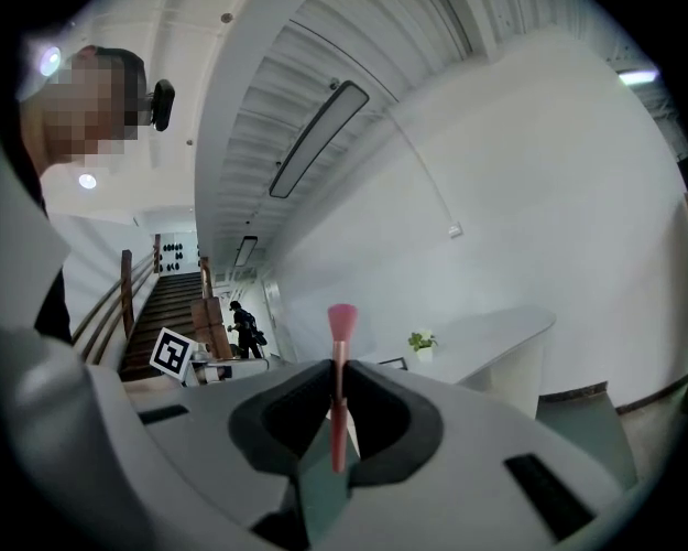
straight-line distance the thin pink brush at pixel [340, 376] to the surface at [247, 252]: 9.9 ft
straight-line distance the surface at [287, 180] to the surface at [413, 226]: 3.8 ft
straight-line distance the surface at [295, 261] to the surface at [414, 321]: 6.3 ft
